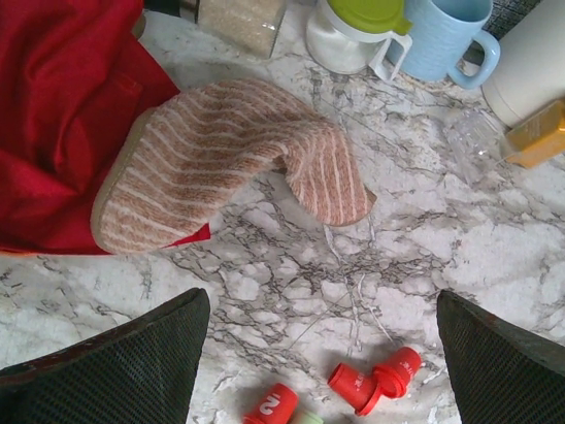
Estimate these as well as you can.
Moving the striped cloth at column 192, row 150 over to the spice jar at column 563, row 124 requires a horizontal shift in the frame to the right.
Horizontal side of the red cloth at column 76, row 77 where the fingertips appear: right
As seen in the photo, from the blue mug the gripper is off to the left.
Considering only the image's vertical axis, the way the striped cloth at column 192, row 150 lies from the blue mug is down.
